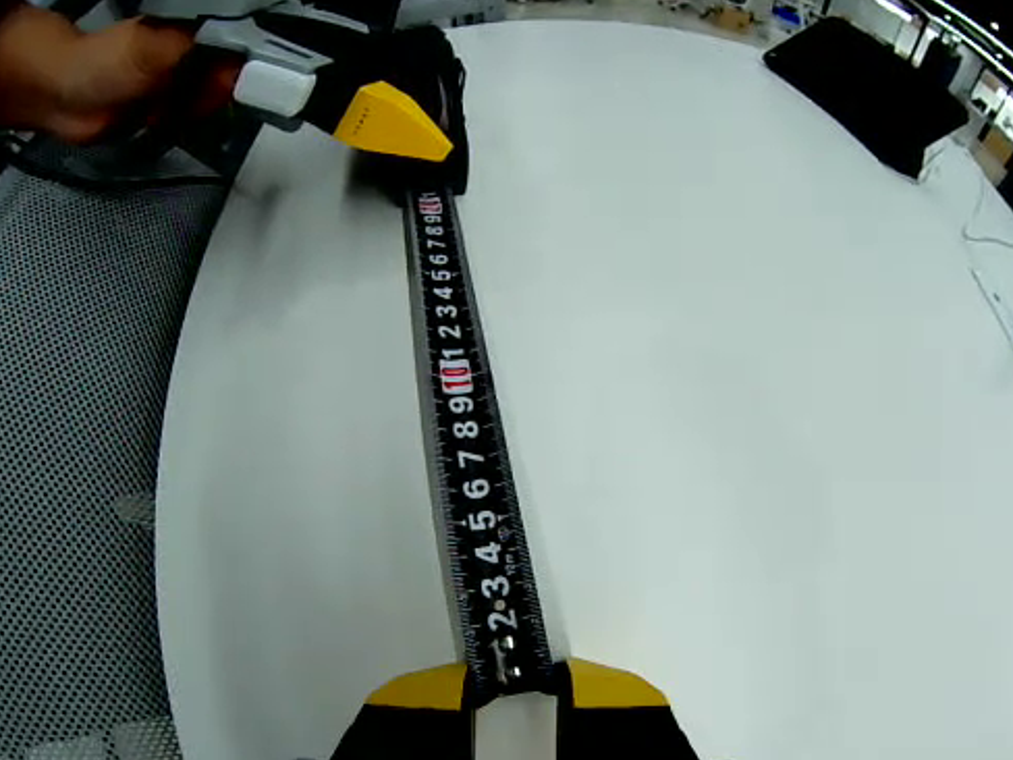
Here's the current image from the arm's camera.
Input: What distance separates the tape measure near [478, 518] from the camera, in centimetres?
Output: 11.8
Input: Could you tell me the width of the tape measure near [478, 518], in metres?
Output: 0.022
